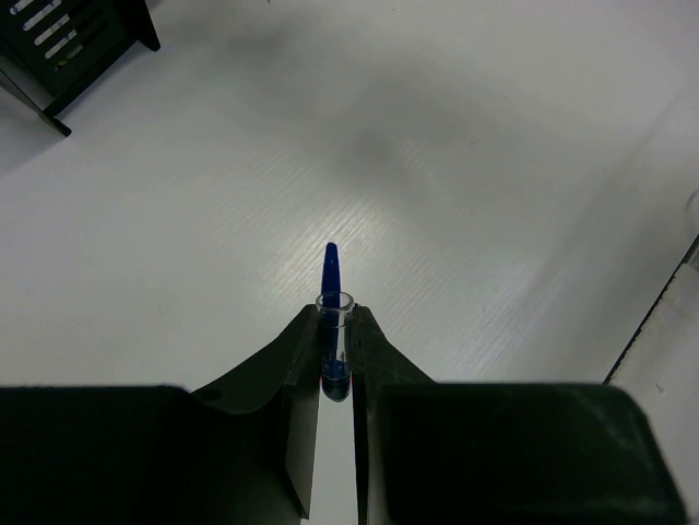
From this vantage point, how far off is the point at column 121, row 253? The camera sees the point at column 121, row 253 at a depth of 321 mm.
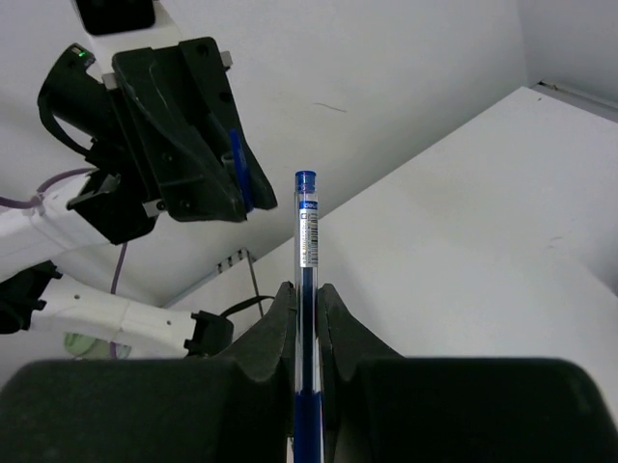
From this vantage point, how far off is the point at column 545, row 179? The camera sees the point at column 545, row 179 at a depth of 615 mm.
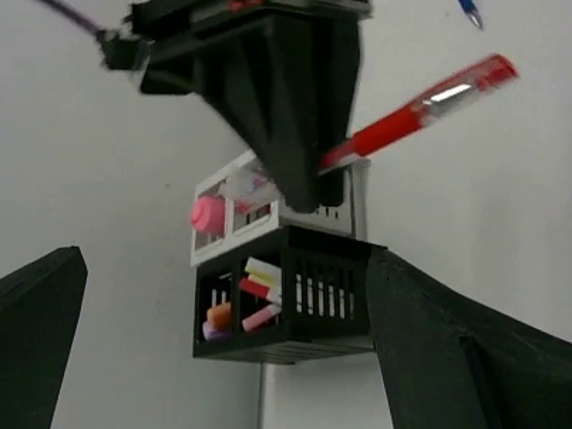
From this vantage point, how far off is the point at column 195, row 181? The camera sees the point at column 195, row 181 at a depth of 806 mm.
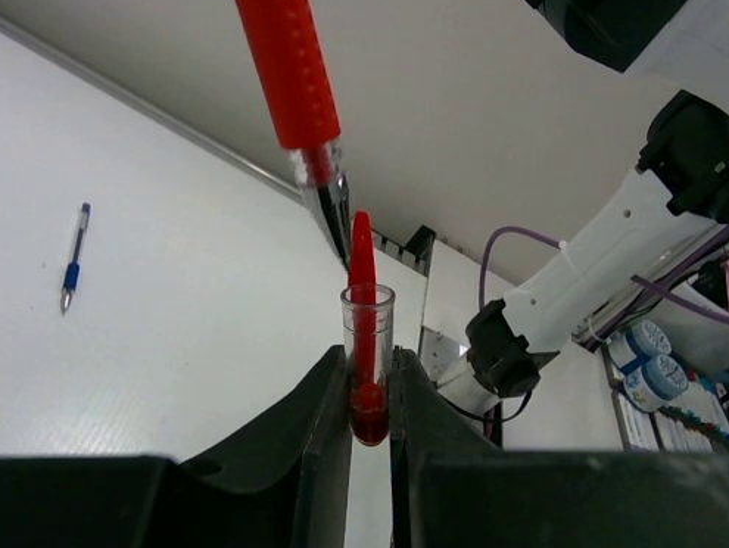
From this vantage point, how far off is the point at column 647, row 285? The camera sees the point at column 647, row 285 at a depth of 483 mm.
